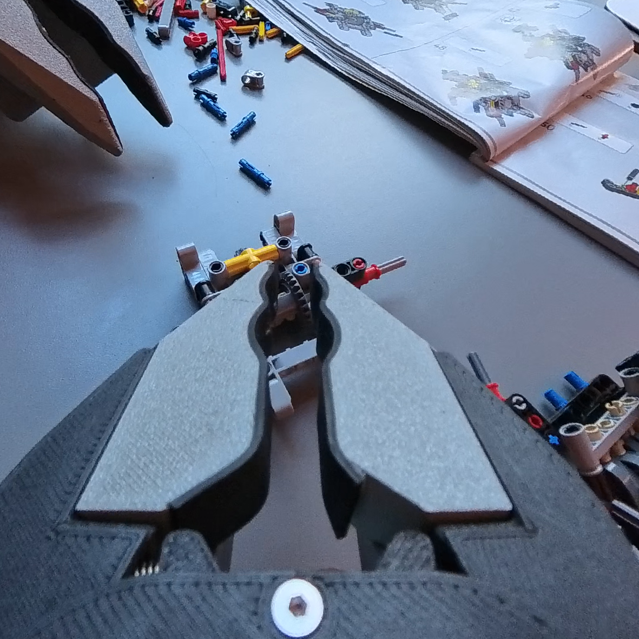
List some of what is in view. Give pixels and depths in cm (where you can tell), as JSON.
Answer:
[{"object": "open instruction booklet", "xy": [450, 43], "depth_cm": 34.2}, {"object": "assembly", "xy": [254, 255]}]

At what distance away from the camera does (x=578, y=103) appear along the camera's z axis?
12.77 inches

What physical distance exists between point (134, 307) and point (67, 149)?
12.1 cm

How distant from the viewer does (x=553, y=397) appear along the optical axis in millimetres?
191

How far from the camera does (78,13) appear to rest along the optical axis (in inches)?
8.28

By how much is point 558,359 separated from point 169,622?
207 mm

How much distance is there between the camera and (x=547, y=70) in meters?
0.31

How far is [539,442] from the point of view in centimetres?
7.8

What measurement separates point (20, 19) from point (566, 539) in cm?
26.4

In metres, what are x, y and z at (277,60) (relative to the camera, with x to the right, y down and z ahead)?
(-0.032, -0.196, 0.321)

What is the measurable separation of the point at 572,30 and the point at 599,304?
0.24 meters

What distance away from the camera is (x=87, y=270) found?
0.662 feet

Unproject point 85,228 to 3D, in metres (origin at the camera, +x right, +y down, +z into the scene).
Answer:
(-0.120, -0.047, 0.215)

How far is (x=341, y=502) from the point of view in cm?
7.7

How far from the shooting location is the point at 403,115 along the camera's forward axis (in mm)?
302
